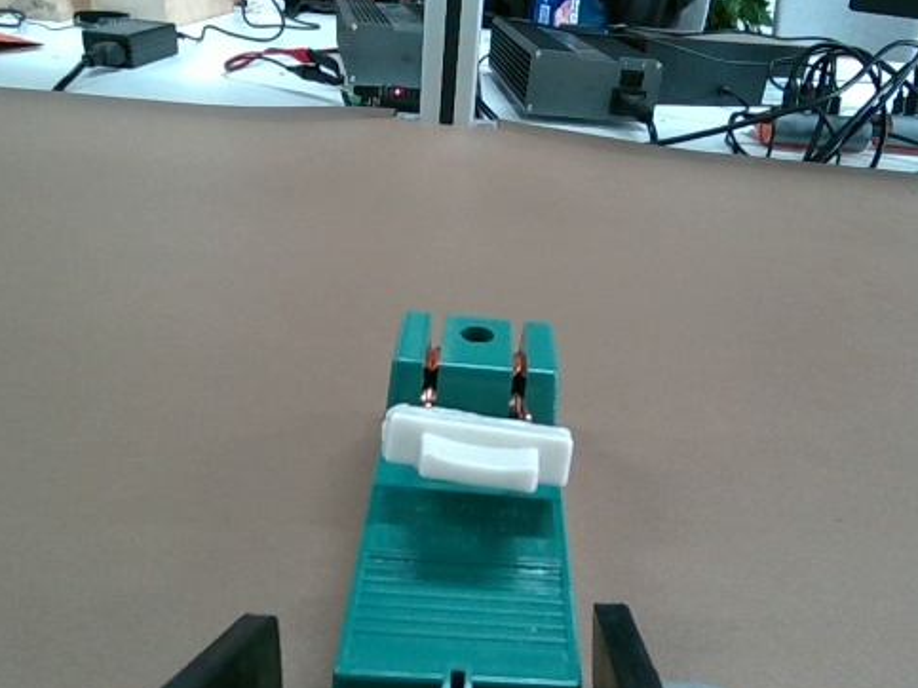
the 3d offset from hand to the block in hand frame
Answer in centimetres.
0.6 centimetres right / 2.5 centimetres up / 1.9 centimetres back.
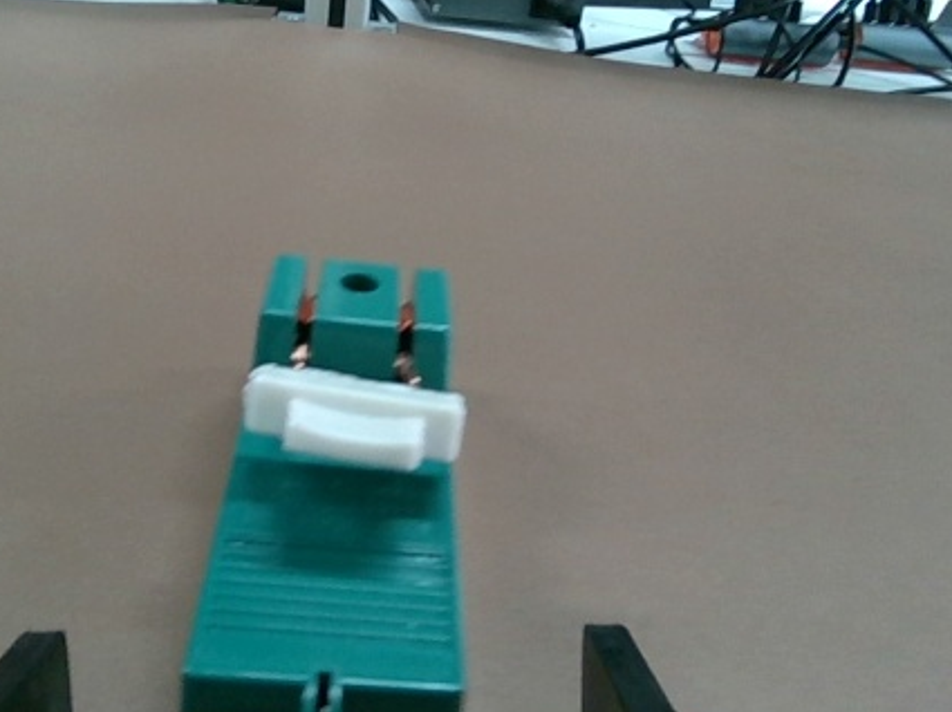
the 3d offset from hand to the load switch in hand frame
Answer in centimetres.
0.2 centimetres right / 2.1 centimetres up / 2.5 centimetres back.
